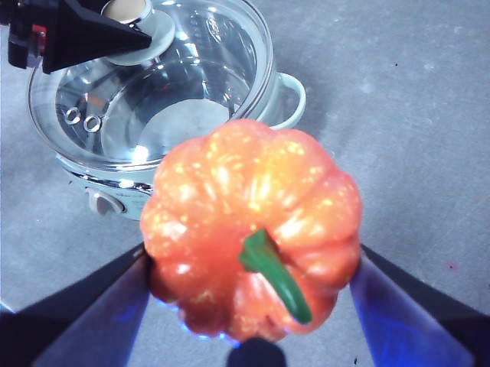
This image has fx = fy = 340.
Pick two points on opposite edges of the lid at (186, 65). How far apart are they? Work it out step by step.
Real size ≈ 23.4 cm
Edges: (47, 140), (265, 24)
Size in pixels = √((265 - 47)² + (140 - 24)²) = 247 px
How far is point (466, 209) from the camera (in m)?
0.372
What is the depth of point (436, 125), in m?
0.425
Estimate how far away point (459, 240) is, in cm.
35.8
